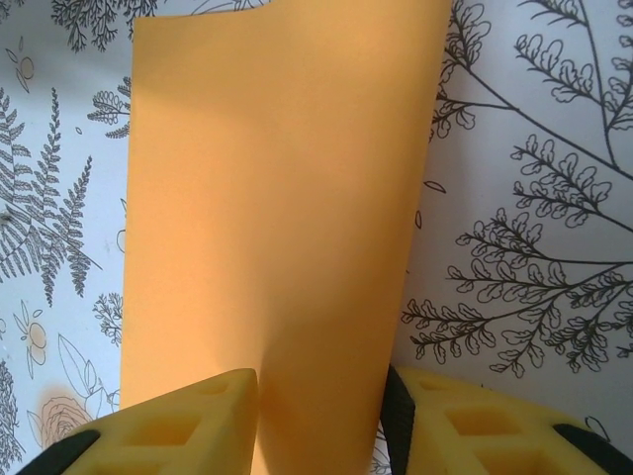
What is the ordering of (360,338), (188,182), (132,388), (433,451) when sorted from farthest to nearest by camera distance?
(132,388), (188,182), (360,338), (433,451)

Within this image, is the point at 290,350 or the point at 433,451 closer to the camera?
the point at 433,451

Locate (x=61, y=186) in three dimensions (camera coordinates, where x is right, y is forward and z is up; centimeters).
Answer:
(-9.1, 13.5, 1.8)

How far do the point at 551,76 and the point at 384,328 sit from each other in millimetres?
60

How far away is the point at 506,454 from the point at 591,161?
0.178 feet

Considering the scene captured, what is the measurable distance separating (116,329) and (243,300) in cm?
6.1

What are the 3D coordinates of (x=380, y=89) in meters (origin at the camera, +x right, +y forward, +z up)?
(0.012, 0.076, 0.029)

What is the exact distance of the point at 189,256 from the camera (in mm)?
110

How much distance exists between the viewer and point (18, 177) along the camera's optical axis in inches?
5.69

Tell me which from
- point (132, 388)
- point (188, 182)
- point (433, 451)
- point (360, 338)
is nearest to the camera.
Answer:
point (433, 451)

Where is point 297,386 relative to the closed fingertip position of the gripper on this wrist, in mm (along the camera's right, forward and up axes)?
(-7, 0, 0)

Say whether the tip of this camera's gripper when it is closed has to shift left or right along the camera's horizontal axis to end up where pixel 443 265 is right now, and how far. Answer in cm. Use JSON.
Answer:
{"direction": "right", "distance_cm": 2.6}

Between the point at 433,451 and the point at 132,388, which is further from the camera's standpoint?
the point at 132,388

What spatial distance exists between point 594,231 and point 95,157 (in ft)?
0.456

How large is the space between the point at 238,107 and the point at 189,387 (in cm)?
6.6

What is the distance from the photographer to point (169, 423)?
0.070m

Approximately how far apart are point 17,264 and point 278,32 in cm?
14.0

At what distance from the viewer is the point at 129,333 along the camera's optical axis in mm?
129

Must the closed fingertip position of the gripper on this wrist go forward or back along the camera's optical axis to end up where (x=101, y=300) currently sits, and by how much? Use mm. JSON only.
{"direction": "forward", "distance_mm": 40}

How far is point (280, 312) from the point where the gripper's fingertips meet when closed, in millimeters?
20

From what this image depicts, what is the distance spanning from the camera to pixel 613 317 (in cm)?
7.3

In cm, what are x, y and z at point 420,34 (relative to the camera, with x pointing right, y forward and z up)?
(1.9, 7.2, 3.8)

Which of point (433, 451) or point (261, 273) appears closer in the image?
point (433, 451)

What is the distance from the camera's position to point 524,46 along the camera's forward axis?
0.242 ft

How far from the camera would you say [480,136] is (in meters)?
0.079

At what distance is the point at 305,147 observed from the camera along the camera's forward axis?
0.087 metres

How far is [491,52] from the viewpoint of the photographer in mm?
76
